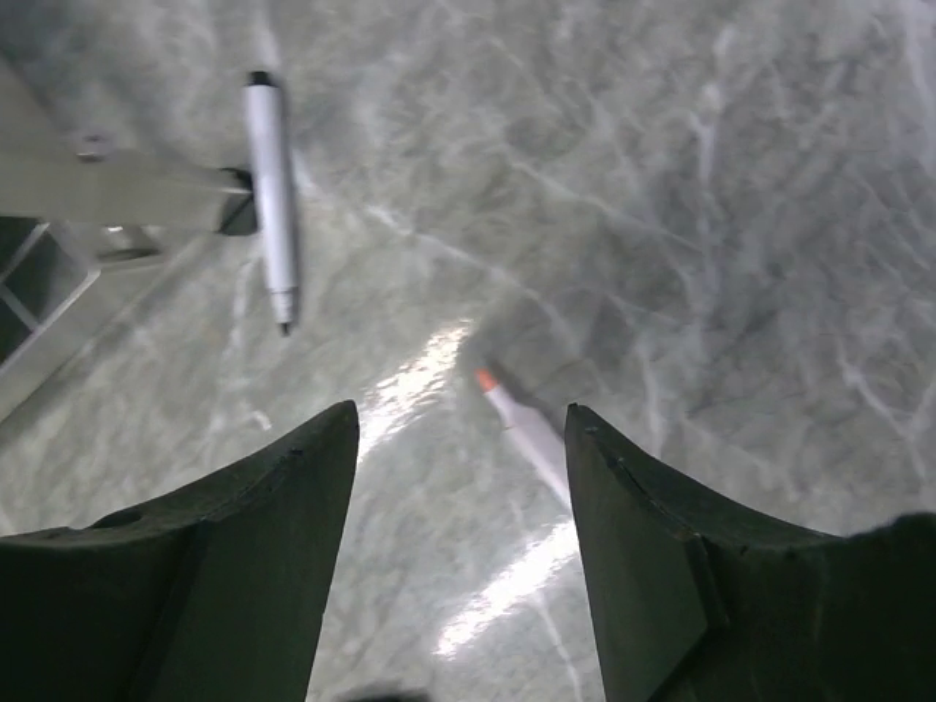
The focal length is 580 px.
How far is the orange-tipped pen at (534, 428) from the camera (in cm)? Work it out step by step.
True size ≈ 1.3 cm
Opposite edges: (515, 445), (545, 419)
Size in pixels = √((545 - 515)² + (445 - 419)²) = 40 px
Depth = focal length × true size / size in pixels = 580 × 1.3 / 40 = 18.9 cm
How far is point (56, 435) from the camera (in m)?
0.25
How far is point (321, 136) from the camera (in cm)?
19.3
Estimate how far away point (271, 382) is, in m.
0.21
